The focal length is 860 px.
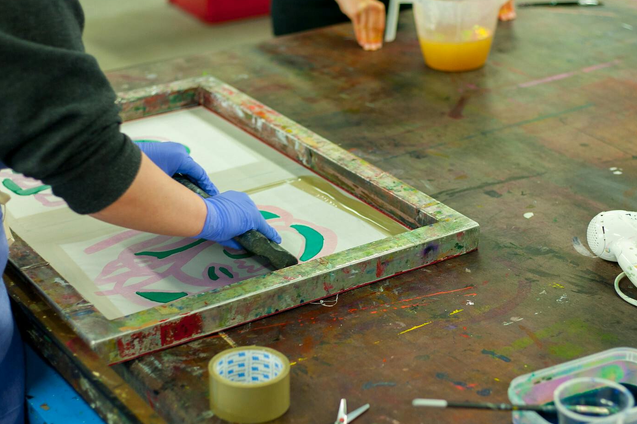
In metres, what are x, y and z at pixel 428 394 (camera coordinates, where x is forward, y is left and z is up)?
(1.00, -0.13, -0.22)

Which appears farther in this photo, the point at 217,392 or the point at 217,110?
the point at 217,110

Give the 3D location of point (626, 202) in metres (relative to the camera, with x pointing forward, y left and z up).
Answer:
(1.41, -0.52, 0.02)

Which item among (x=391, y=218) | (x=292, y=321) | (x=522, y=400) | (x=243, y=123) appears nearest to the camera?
(x=522, y=400)

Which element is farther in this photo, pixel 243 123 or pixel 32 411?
pixel 243 123

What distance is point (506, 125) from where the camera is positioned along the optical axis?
1736 millimetres

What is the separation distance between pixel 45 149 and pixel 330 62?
4.00 ft

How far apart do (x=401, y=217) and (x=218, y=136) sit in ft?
1.79

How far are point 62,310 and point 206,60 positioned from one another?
110cm

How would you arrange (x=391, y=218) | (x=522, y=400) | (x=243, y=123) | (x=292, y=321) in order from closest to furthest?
(x=522, y=400), (x=292, y=321), (x=391, y=218), (x=243, y=123)

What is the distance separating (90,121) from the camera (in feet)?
3.27

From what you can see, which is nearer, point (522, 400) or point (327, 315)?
point (522, 400)

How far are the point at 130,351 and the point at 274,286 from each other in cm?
20

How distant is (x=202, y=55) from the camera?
2.18 m

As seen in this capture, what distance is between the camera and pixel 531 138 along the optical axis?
1.67 meters

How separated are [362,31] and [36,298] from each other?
1.19 metres

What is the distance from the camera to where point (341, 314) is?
118 cm

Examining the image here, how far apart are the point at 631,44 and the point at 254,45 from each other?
3.15ft

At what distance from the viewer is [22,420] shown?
123 centimetres

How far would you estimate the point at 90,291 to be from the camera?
129 cm

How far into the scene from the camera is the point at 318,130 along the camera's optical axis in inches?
68.8

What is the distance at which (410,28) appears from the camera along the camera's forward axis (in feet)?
7.69

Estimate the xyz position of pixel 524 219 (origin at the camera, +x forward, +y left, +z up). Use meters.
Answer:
(1.39, -0.34, -0.01)
